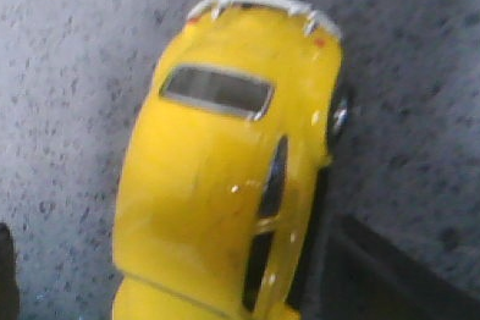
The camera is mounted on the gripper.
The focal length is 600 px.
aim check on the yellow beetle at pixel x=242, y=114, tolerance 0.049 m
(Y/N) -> Y.
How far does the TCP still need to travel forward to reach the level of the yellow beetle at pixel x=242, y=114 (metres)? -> 0.025 m.
